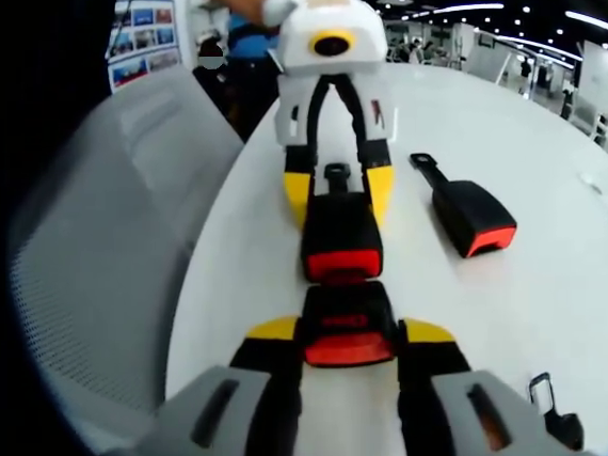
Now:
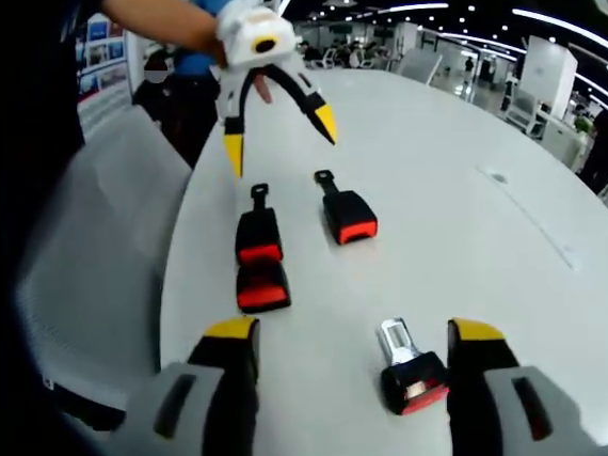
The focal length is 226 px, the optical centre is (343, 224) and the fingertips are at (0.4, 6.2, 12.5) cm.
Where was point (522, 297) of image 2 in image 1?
out of view
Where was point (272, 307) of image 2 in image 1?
[371, 363]
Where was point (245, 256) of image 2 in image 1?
[320, 266]
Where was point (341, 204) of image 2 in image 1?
[466, 197]
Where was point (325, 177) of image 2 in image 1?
[426, 162]
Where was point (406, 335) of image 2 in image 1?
[550, 397]
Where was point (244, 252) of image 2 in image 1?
[318, 259]
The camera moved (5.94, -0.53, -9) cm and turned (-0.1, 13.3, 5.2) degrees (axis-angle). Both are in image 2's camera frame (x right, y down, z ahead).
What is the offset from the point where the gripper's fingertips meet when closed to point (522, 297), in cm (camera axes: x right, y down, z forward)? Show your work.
Match in image 1: out of view, so can't triangulate
Depth ≈ 20.8 cm
Right of the camera ≈ 22.6 cm
Down from the camera ≈ 9.2 cm
Offset = (right, down, depth) − fingertips = (22.6, 9.2, 20.8) − (0.4, 6.2, 12.5) = (22.2, 3.0, 8.3) cm
Between the fingers? no
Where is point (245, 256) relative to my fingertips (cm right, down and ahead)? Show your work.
Match in image 1: (320, 266)
Lens distortion: too large to triangulate
Depth ≈ 21.7 cm
Right of the camera ≈ -10.1 cm
Down from the camera ≈ 3.3 cm
Offset = (right, down, depth) − fingertips = (-10.1, 3.3, 21.7) − (0.4, 6.2, 12.5) = (-10.5, -2.9, 9.2) cm
Between the fingers? no
